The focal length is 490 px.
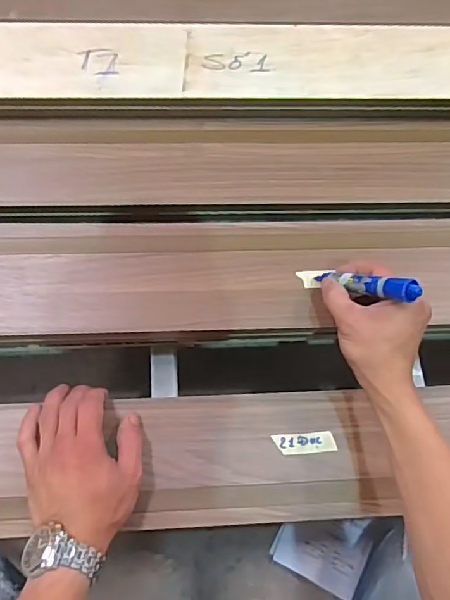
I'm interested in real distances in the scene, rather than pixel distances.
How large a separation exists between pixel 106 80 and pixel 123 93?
28 millimetres

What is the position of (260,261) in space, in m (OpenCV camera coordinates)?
(0.039, -0.042, 0.545)

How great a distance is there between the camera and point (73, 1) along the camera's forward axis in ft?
2.174

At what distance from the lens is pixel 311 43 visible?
63.9 cm

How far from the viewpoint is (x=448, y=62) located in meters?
0.628

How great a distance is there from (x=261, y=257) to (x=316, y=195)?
0.479 feet

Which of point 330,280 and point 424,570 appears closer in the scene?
point 424,570

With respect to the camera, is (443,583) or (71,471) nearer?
(443,583)

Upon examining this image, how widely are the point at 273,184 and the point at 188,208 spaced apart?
111mm

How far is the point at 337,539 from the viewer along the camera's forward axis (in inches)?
26.95

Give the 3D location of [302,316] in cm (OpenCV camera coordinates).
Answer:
(8.1, 1.8, 51.4)

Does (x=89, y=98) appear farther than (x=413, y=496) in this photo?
Yes

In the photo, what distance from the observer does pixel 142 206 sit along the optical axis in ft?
1.970

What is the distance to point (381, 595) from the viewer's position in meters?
0.548

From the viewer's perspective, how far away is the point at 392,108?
0.621 meters

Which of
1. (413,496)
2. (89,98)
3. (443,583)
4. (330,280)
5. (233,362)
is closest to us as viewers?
(443,583)

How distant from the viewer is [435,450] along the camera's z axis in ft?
1.313

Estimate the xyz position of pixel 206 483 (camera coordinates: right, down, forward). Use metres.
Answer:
(-0.019, 0.182, 0.487)

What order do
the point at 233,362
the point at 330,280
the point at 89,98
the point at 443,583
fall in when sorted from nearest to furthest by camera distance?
1. the point at 443,583
2. the point at 330,280
3. the point at 89,98
4. the point at 233,362

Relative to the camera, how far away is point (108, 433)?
0.495 meters

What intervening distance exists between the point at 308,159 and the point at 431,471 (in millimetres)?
396

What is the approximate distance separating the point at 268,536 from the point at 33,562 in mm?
364

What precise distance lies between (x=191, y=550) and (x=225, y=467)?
266 mm
